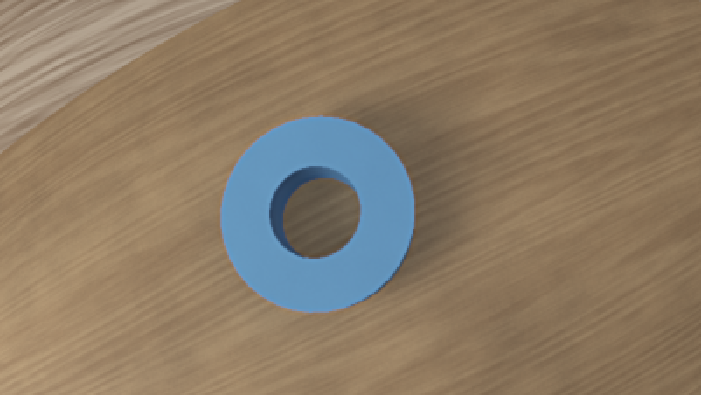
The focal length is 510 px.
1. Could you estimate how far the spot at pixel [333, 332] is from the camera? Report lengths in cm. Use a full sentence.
Relative to the camera, the spot at pixel [333, 332] sits at a depth of 18.3 centimetres.
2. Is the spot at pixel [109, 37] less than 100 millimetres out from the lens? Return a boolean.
false
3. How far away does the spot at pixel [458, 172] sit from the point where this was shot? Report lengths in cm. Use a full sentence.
Measured from the camera, the spot at pixel [458, 172] is 18.8 centimetres away.
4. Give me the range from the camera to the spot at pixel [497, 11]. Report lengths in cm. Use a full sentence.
Seen from the camera, the spot at pixel [497, 11] lies at a depth of 19.9 centimetres.
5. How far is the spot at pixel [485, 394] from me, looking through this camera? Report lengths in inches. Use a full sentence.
The spot at pixel [485, 394] appears at a camera distance of 6.8 inches.
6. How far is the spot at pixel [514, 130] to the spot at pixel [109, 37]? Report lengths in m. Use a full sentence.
The actual distance between the spot at pixel [514, 130] and the spot at pixel [109, 37] is close to 0.192 metres.
